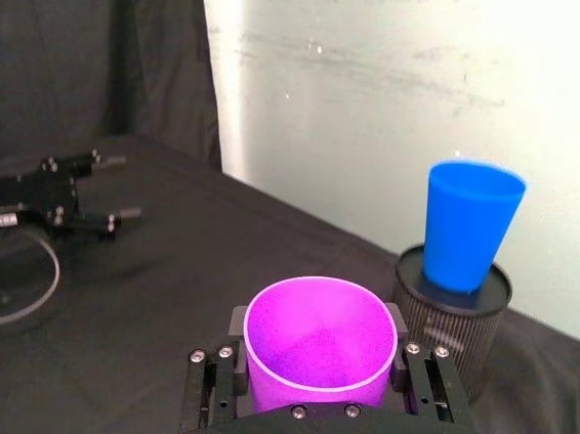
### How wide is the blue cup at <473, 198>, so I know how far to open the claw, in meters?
Best guess: 0.052 m.

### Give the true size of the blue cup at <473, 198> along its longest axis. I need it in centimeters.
I'd put the blue cup at <473, 198> at 9.6 cm.

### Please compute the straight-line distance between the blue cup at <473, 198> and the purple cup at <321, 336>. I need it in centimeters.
About 14.7 cm.

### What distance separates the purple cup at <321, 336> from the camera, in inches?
About 6.5 in from the camera.

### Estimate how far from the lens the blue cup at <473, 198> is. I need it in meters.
The blue cup at <473, 198> sits about 0.254 m away.

